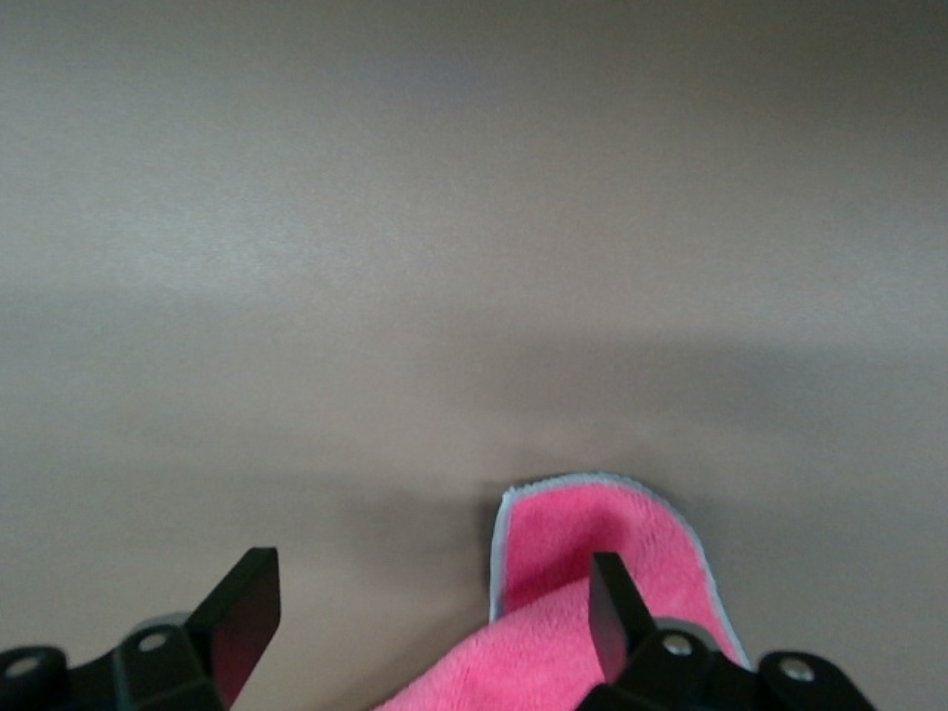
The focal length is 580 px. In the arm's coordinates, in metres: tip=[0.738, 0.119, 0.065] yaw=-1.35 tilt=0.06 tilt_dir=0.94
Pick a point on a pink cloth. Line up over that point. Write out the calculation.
Pink cloth: at (531, 659)
Going straight down, the gripper lands at: (455, 495)
Offset right in the image ≈ 0.029 m
Offset up in the image ≈ -0.062 m
Image right, in the arm's axes = (cos(yaw), sin(yaw)) = (cos(-1.35), sin(-1.35)) = (0.219, -0.976)
Image up, in the arm's axes = (-sin(yaw), cos(yaw)) = (0.976, 0.219)
Move = offset right · image right + offset up · image up = 0.029 · (0.219, -0.976) + (-0.062) · (0.976, 0.219) = (-0.054, -0.042) m
Target = tip + move = (0.738, 0.119) + (-0.054, -0.042) = (0.684, 0.077) m
Distance to move = √((-0.054)² + (-0.042)²) = 0.068 m
Lined up to begin with (within 0.02 m)? 0.068 ≥ 0.02, so no
